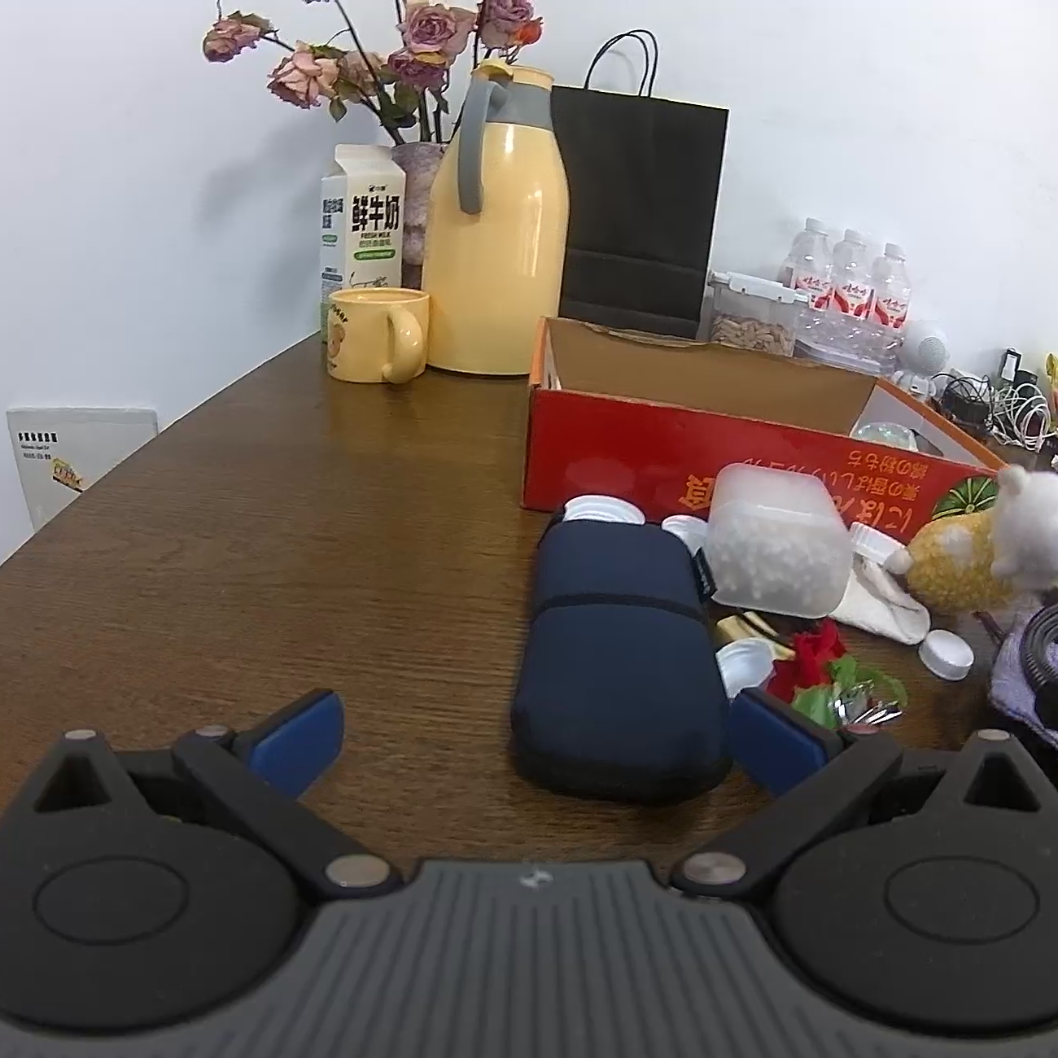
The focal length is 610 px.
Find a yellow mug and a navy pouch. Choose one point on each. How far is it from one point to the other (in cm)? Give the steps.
Yellow mug: pixel (377, 328), depth ≈ 48.9 cm
Navy pouch: pixel (621, 699), depth ≈ 18.5 cm
Gap across the image ≈ 28.7 cm
Depth gap = 48.9 − 18.5 = 30.4 cm
Straight-line distance = √(gap across the image² + depth gap²) = √(28.7² + 30.4²) = 41.8 cm
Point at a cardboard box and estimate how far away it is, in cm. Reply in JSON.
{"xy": [630, 417], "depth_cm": 30.1}
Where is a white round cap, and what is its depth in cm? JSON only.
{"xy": [942, 652], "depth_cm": 24.1}
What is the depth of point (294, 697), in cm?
20.1
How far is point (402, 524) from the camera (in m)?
0.312
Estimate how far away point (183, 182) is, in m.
0.671
